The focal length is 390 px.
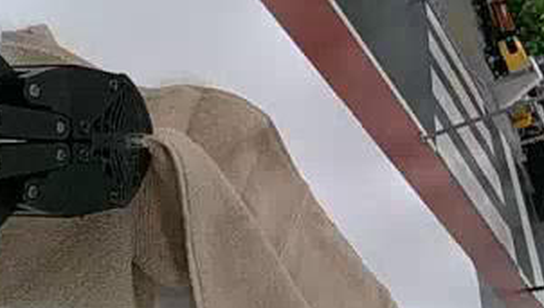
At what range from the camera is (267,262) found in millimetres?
330

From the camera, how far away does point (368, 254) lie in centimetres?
51.9

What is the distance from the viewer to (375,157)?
24.97 inches

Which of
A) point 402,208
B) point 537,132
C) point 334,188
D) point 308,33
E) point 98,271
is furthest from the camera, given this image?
point 537,132

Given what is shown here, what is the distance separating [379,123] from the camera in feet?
9.508

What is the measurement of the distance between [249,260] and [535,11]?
9637mm

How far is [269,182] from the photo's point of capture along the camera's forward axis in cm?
39.9

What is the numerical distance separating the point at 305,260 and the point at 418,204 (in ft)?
1.256

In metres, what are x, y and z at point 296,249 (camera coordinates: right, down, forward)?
(0.025, 0.098, 0.403)

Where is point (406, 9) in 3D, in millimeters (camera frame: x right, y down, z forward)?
(1688, -1811, 4778)

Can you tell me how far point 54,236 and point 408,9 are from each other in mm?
5365

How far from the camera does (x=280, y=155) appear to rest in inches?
16.14

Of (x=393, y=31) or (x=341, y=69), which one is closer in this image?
(x=341, y=69)

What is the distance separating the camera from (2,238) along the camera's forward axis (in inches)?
8.83

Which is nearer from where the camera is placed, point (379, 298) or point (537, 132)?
point (379, 298)

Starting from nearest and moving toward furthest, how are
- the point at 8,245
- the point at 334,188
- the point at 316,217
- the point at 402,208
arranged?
1. the point at 8,245
2. the point at 316,217
3. the point at 334,188
4. the point at 402,208

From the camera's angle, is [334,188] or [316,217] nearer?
[316,217]

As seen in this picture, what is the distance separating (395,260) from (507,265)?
4.807m

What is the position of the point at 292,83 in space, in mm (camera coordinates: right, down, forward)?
(28, -93, 516)

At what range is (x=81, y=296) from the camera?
0.247 meters

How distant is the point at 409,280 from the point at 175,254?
421mm

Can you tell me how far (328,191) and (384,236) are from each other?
0.140m

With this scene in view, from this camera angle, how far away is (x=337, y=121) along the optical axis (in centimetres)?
57.4
